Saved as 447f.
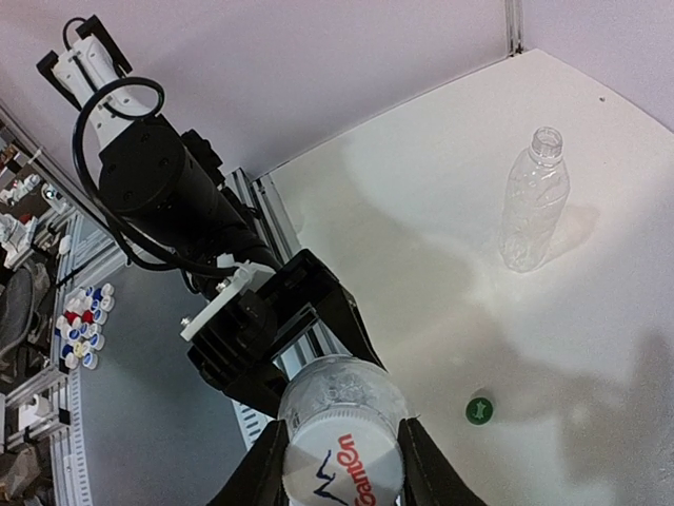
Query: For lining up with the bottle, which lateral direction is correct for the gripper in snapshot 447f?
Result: Right
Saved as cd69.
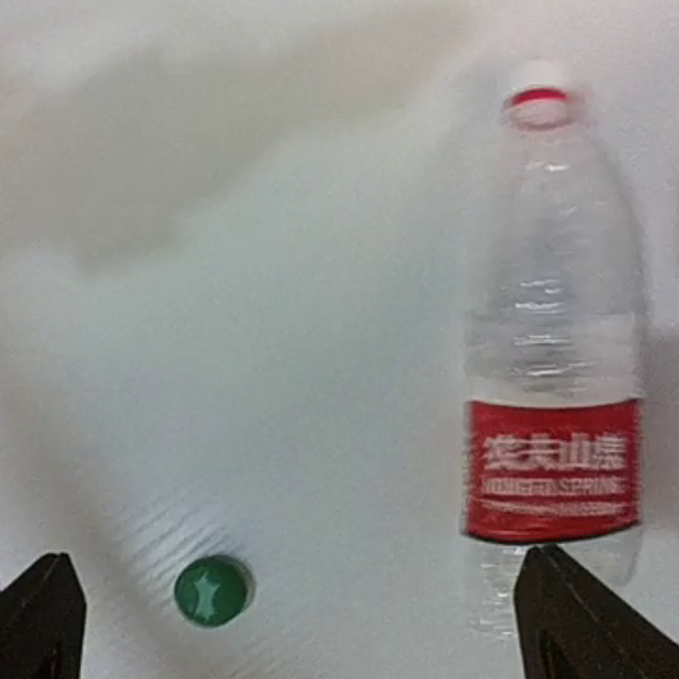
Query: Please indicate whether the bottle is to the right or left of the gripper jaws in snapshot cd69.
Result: Right
